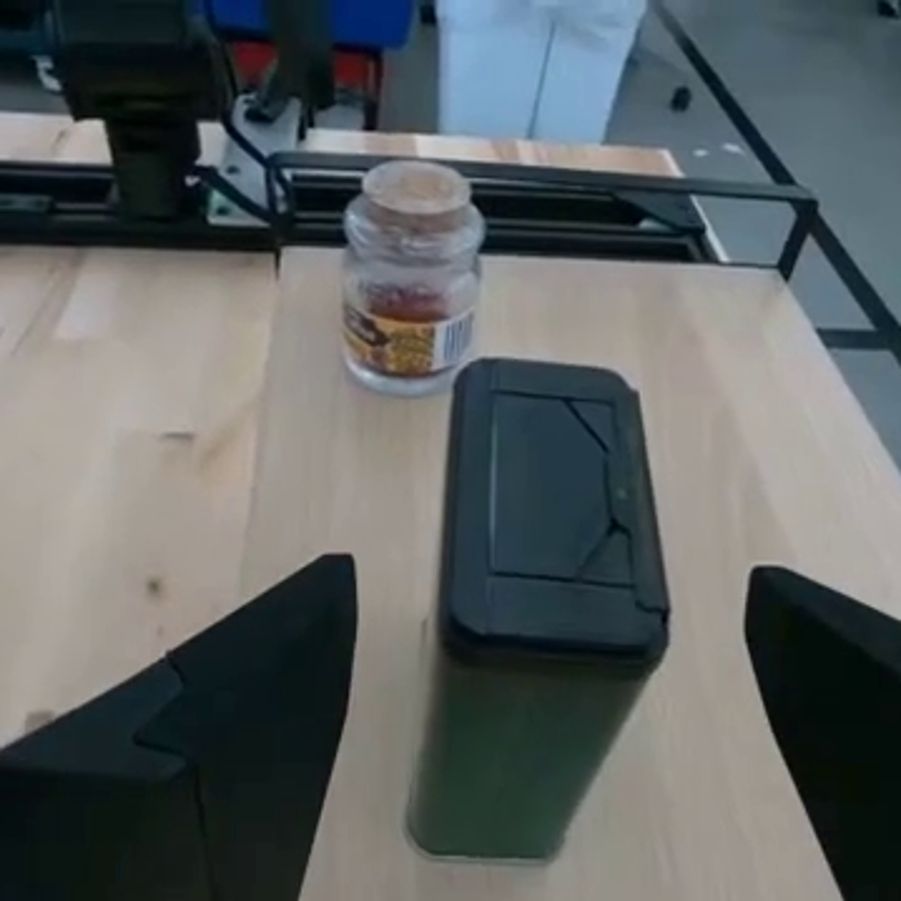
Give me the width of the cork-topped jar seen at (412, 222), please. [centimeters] Around 4 cm across.
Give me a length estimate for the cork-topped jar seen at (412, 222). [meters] It comes to about 0.07 m.
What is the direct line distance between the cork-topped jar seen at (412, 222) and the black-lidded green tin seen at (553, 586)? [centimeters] I get 14 cm.
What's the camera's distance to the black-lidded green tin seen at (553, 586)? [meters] It's about 0.11 m away.
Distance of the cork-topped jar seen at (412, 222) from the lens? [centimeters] Roughly 22 cm from the viewpoint.
